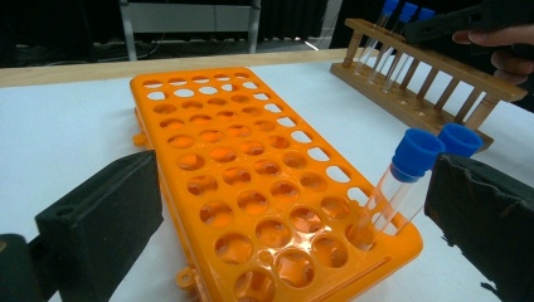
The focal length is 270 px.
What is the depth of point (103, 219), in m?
0.06
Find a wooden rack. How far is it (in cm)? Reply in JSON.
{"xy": [423, 115], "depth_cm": 36.3}
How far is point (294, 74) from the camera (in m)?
0.43
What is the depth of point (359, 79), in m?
0.42
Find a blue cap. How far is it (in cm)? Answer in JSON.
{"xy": [462, 141], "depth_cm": 11.4}
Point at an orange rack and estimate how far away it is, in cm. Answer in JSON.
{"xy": [260, 184], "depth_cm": 17.1}
